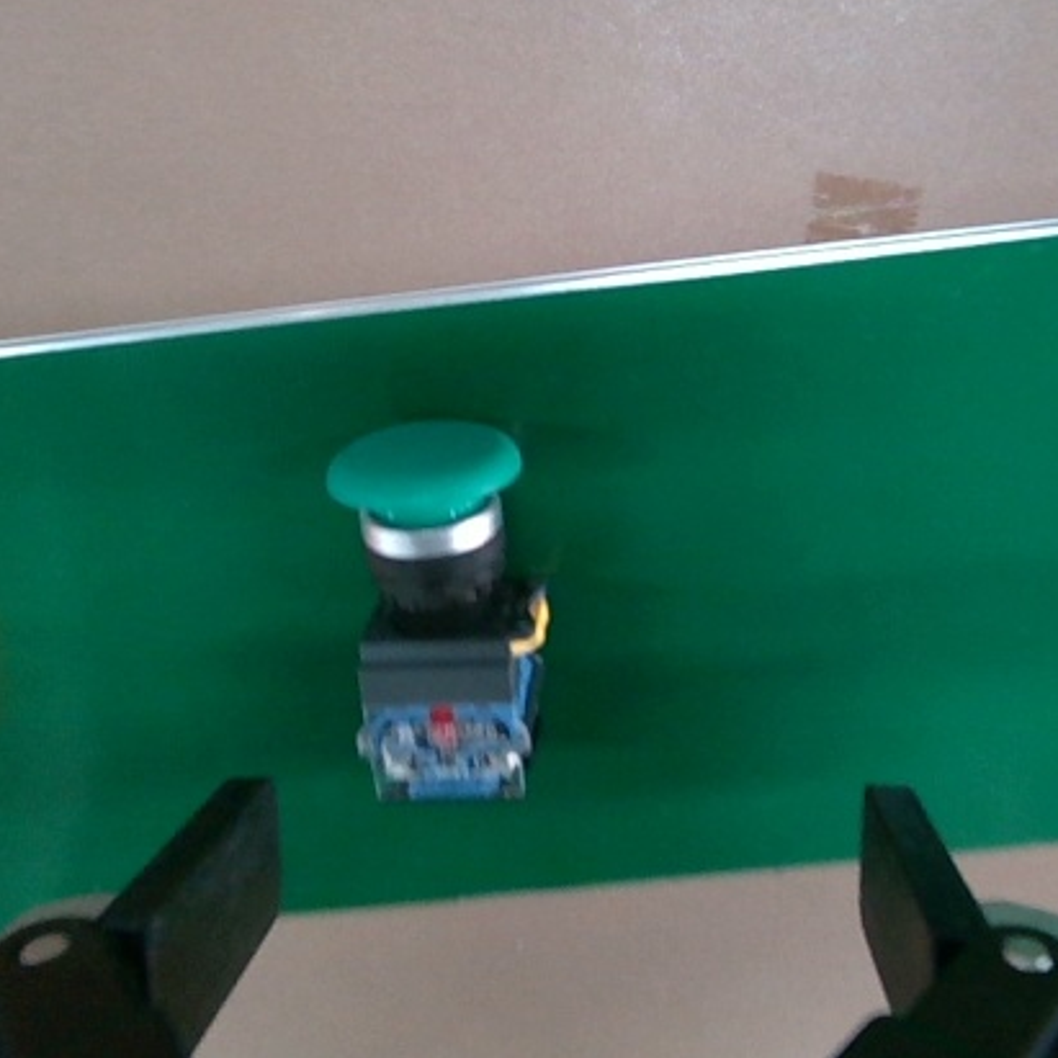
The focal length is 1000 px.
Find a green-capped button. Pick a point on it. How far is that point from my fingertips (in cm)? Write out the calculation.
Where the fingertips would meet: pixel (579, 812), depth ~ 16.4 cm
Green-capped button: pixel (428, 472), depth ~ 20.3 cm
Ahead = object depth - fingertip depth = 20.3 - 16.4 = 3.9 cm
Right of the fingertips ~ -3.3 cm
Down from the fingertips ~ -5.5 cm
Total distance = sqrt(ahead**2 + right**2 + down**2) = sqrt(3.9**2 + (-3.3)**2 + (-5.5)**2) = 7.5 cm
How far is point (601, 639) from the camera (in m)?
0.230
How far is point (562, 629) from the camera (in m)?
0.229
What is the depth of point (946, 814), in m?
0.239
